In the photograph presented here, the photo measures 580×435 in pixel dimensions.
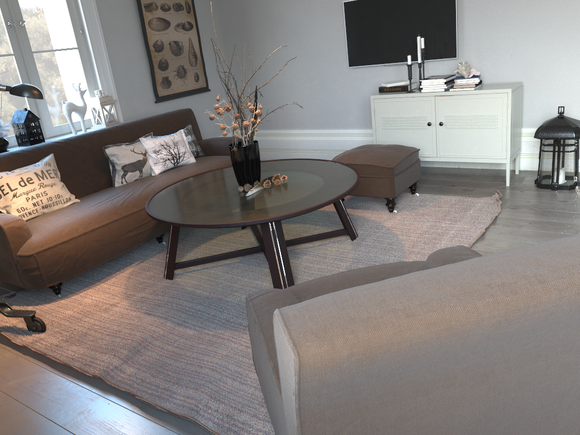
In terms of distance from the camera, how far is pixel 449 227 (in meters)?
3.27

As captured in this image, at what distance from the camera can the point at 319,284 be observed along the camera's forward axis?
1.83 metres

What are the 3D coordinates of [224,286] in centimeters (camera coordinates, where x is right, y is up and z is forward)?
(-38, -42, 289)

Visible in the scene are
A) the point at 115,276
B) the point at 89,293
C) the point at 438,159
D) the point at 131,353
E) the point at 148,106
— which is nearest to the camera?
the point at 131,353

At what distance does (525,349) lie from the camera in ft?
3.54

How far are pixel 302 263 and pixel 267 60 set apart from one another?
10.2ft

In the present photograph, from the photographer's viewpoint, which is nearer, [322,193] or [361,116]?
[322,193]

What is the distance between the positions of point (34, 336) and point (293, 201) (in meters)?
1.51

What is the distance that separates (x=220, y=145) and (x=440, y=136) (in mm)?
1873

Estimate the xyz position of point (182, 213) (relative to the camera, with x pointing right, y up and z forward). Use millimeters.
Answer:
(-582, 2, 2725)

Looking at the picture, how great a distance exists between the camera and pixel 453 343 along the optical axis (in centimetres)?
98

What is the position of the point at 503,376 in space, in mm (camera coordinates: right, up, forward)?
(469, -356, 1104)

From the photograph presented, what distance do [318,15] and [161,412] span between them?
4.12m

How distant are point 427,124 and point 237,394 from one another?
9.58 ft

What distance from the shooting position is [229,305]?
2.67m

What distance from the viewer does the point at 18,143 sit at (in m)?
3.92

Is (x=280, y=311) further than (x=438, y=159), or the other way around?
(x=438, y=159)

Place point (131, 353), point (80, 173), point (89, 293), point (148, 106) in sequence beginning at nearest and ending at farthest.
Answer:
point (131, 353) → point (89, 293) → point (80, 173) → point (148, 106)

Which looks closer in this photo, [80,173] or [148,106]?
[80,173]

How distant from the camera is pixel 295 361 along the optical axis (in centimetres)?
91

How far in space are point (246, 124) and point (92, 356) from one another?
1445mm

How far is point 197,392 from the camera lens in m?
1.98

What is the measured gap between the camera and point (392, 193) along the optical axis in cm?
356
